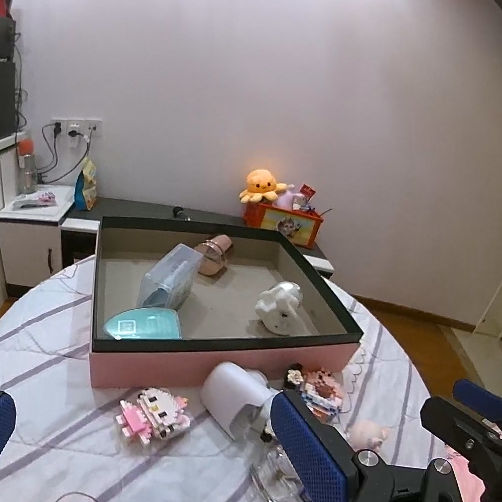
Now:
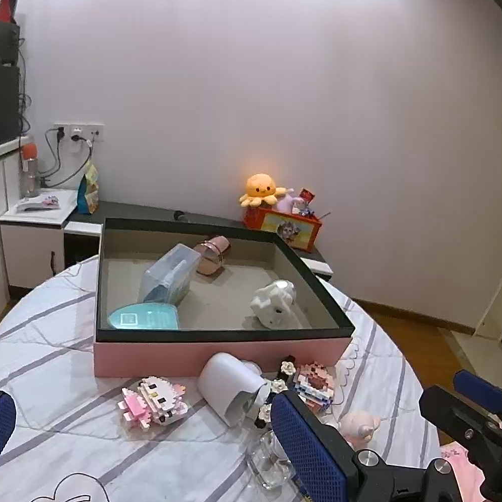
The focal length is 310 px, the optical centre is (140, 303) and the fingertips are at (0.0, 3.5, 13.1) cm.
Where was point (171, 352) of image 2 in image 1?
[172, 361]
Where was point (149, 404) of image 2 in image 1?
[149, 418]
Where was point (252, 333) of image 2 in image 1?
[257, 340]
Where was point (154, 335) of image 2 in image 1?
[154, 344]
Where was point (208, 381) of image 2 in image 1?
[212, 392]
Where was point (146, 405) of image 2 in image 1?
[146, 419]
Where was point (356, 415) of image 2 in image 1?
[365, 426]
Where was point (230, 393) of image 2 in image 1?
[235, 406]
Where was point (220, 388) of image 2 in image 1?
[224, 400]
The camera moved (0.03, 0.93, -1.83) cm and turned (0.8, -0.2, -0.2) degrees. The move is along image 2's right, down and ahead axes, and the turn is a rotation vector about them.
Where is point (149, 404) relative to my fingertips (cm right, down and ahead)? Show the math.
Match in image 1: (149, 418)
Lens distortion: too large to triangulate
Estimated depth: about 24.2 cm
Right of the camera: about 0.7 cm
Down from the camera: about 8.2 cm
From the fingertips = (right, down, depth) - fingertips = (0.7, 8.2, 24.2) - (0.0, 3.5, 13.1) = (0.7, 4.7, 11.1) cm
Between the fingers? no
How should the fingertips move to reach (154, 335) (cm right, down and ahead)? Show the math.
Match in image 1: (154, 344)
Lens distortion: too large to triangulate
Estimated depth: about 26.1 cm
Right of the camera = (x - centre x) * depth / focal length = (154 - 140) * 26.1 / 310 = 1.2 cm
Down from the camera = (y - centre y) * depth / focal length = (335 - 303) * 26.1 / 310 = 2.7 cm
From the fingertips = (right, down, depth) - fingertips = (1.2, 2.7, 26.1) - (0.0, 3.5, 13.1) = (1.2, -0.8, 13.0) cm
Between the fingers? no
